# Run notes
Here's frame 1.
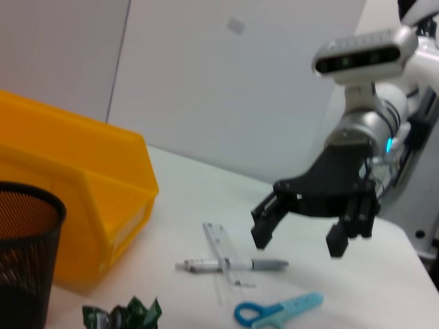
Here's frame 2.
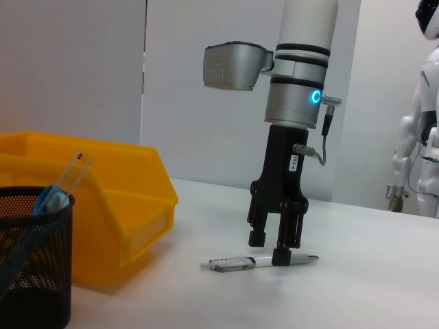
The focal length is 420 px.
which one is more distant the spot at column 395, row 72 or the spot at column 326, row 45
spot at column 395, row 72
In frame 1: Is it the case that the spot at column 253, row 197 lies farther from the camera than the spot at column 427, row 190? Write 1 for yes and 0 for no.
0
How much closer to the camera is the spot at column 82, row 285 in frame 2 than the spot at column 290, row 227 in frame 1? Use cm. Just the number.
22.2
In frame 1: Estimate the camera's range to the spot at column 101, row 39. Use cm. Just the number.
74.7
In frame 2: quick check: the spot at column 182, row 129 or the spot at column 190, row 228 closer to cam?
spot at column 190, row 228
